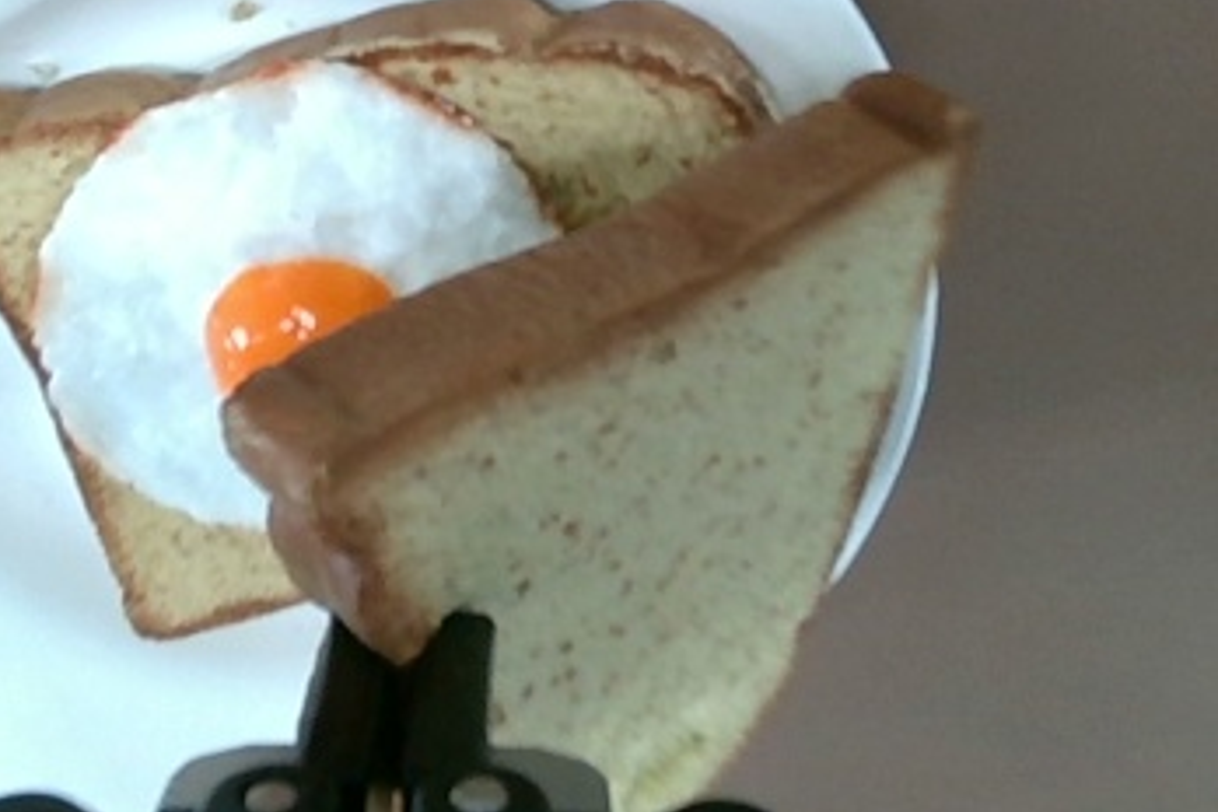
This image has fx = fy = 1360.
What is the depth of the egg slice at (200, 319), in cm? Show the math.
True span ≈ 7.8 cm
Edge pixels: (77, 442), (426, 97)
Span in the image = √((426 − 77)² + (442 − 97)²) = 491 px
Distance = focal length × true span ÷ span in the image = 1360 × 7.8 ÷ 491 = 21.6 cm
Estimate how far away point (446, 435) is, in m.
0.17
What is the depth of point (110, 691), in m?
0.26
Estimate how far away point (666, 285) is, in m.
0.18
